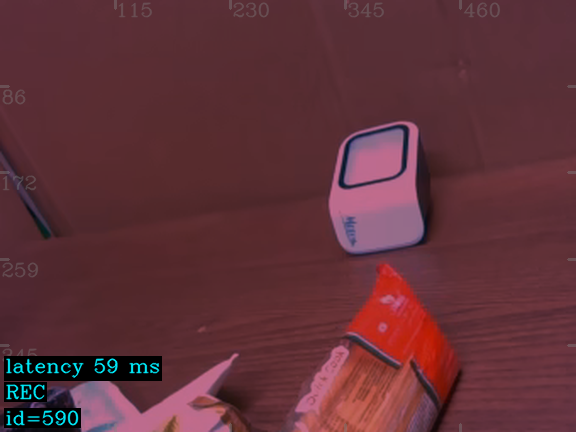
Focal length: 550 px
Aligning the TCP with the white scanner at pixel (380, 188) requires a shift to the right.
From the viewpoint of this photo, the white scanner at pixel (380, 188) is 53 cm away.
